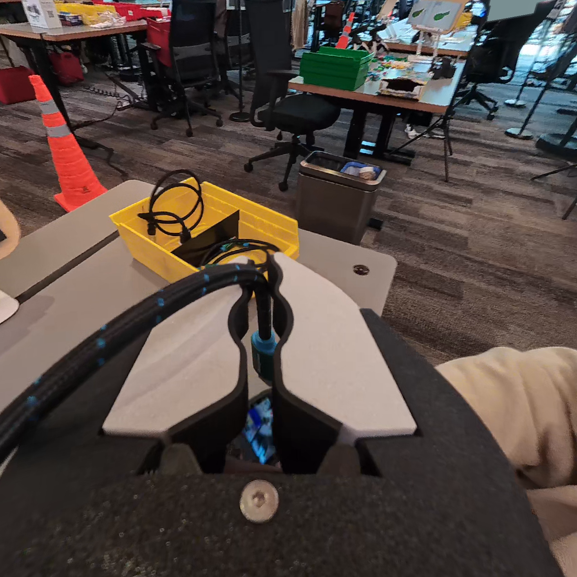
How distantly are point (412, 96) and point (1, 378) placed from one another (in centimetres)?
165.2

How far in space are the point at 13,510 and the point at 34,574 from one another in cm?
1.4

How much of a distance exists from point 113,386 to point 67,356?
1.2 cm

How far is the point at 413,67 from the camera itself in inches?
75.86

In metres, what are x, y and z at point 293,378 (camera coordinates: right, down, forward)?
(0.001, 0.021, 0.075)

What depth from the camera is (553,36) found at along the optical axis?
3.81 m

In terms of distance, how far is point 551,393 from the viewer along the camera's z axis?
347 millimetres

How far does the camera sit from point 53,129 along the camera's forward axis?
5.251 feet

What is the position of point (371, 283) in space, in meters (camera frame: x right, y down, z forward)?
(0.157, -0.011, 0.634)

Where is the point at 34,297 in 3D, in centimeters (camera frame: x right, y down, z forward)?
(-46.3, 1.6, 53.6)

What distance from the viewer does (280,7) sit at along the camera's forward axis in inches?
76.73

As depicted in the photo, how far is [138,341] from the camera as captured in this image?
0.08m

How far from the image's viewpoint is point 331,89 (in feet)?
4.98

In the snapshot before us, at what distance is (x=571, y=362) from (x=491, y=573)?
41.0 cm

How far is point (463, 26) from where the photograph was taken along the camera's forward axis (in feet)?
10.13

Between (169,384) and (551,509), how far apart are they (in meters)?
0.40

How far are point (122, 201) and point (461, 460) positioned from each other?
893mm

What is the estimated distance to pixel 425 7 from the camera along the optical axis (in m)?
2.00
